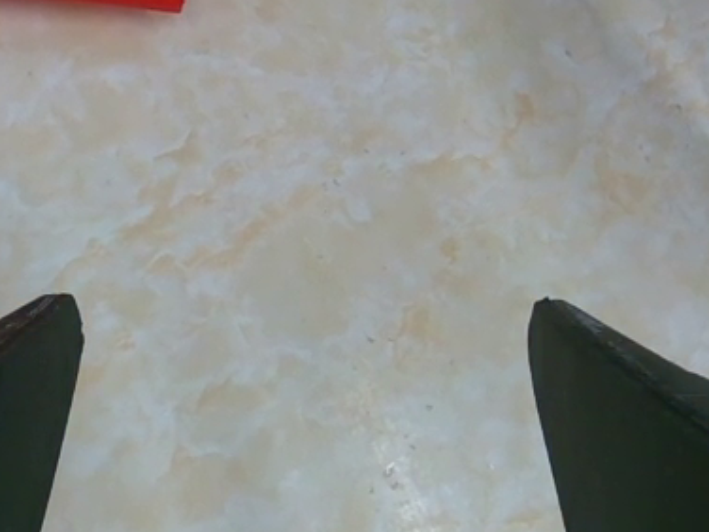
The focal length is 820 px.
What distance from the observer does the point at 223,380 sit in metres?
0.399

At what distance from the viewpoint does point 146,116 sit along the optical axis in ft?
1.400

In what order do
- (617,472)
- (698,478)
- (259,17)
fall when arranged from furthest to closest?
(259,17), (617,472), (698,478)

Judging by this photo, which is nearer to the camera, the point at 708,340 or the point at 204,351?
the point at 204,351

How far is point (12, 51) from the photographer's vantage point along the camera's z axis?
0.413m

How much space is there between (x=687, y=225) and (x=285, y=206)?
25.8 centimetres

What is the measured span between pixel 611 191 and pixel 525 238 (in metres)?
0.073

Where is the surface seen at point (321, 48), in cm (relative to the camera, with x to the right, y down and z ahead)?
(-2.0, -12.9, 47.4)

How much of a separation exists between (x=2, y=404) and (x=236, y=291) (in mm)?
306

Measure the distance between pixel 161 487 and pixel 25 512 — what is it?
0.266 m

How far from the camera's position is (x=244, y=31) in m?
0.461

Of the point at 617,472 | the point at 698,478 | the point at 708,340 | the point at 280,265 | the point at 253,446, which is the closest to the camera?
the point at 698,478

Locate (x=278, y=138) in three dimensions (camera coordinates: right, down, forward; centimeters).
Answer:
(-4.3, -7.1, 44.8)

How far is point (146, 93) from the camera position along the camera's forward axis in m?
0.431

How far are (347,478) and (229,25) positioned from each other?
257mm

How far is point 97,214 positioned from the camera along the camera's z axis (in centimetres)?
40.3

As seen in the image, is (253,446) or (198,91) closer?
(253,446)

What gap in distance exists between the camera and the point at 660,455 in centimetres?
9.7

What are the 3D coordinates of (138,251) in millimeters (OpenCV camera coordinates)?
(-109, -7, 404)

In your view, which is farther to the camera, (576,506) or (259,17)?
(259,17)

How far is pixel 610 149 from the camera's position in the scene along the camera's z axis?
0.520m

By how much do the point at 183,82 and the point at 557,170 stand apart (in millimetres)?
230

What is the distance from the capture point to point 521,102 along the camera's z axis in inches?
20.05
